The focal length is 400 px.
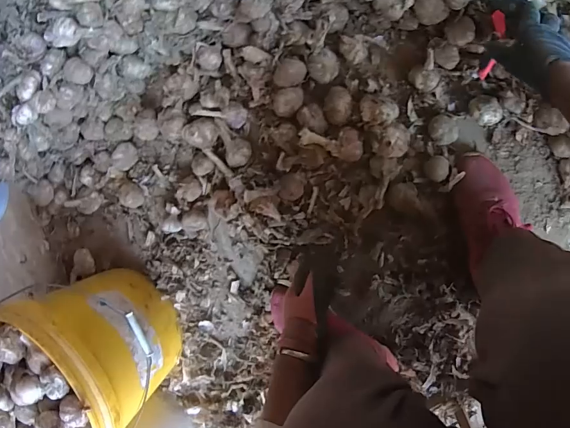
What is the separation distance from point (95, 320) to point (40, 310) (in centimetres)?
9.7

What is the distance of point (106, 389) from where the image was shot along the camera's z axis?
0.451 m

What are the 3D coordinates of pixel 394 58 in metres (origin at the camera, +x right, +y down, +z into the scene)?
(0.171, -0.250, 0.574)

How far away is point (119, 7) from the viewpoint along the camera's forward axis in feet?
1.664

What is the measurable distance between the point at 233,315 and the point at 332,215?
26.9 centimetres

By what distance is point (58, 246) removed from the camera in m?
0.771

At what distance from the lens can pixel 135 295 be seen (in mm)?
648

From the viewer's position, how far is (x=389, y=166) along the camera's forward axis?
57.3 cm

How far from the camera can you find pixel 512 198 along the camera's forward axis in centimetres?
53.4

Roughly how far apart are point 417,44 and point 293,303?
440mm

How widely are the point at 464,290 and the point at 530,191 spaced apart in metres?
0.202

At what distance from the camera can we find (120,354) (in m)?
0.527

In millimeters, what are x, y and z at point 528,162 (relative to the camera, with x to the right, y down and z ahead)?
(396, -97, 552)

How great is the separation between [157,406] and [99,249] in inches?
13.96

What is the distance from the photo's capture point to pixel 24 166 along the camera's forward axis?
62.5 cm

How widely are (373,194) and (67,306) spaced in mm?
492

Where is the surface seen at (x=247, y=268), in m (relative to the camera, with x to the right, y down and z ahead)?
(-0.067, 0.095, 0.691)

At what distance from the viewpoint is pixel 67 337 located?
44.4cm
